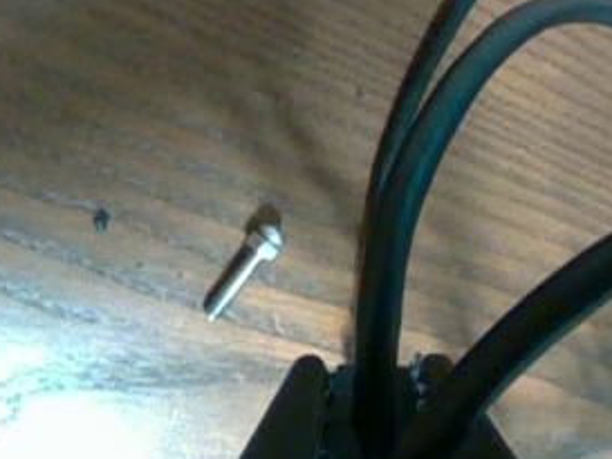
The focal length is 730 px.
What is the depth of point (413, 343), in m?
0.175
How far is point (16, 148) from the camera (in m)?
0.131
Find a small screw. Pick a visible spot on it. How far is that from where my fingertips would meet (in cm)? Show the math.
Where the fingertips would meet: at (363, 395), depth ≈ 9.5 cm
Small screw: at (258, 251), depth ≈ 15.0 cm
Ahead = object depth − fingertip depth = 15.0 − 9.5 = 5.5 cm
Right of the fingertips ≈ -2.2 cm
Down from the fingertips ≈ -1.0 cm
Total distance = √(ahead² + right² + down²) = √(5.5² + (-2.2)² + (-1.0)²) = 6.0 cm
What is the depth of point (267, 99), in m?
0.152
